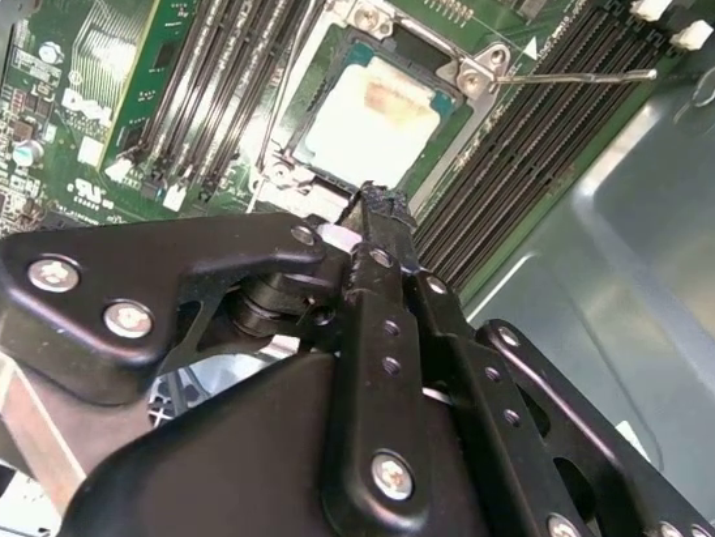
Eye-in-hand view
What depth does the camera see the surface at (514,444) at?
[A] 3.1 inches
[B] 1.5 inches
[A] 3.1 inches
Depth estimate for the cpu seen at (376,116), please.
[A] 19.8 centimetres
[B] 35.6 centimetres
[A] 19.8 centimetres
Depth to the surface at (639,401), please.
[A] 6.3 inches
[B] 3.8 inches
[A] 6.3 inches
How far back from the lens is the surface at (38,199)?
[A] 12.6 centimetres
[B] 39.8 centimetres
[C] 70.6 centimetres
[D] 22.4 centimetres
[D] 22.4 centimetres
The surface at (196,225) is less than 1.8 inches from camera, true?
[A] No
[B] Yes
[A] No
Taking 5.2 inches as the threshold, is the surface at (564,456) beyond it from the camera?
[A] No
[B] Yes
[A] No
